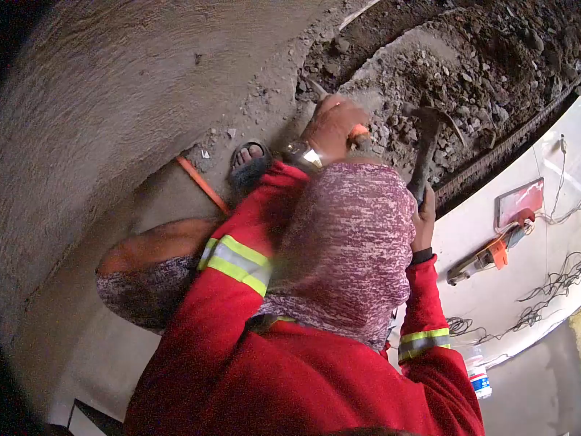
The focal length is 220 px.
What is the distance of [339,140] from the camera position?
33.8 cm

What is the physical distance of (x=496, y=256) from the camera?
446 mm

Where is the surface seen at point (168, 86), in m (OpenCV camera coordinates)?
(-0.153, -0.157, 0.207)

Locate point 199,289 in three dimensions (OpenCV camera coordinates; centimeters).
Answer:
(-12.2, 9.3, 26.8)

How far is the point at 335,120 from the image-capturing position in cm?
32.6

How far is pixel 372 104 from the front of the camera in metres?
0.42

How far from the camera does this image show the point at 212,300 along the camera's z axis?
0.877 feet

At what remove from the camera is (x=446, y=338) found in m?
0.29

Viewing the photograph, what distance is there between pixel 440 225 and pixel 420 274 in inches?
9.63

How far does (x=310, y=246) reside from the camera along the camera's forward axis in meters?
0.23

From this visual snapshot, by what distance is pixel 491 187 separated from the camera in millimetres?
395

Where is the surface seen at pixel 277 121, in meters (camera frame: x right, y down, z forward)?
(-0.035, -0.229, 0.500)

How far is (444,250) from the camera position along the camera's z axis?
21.00 inches
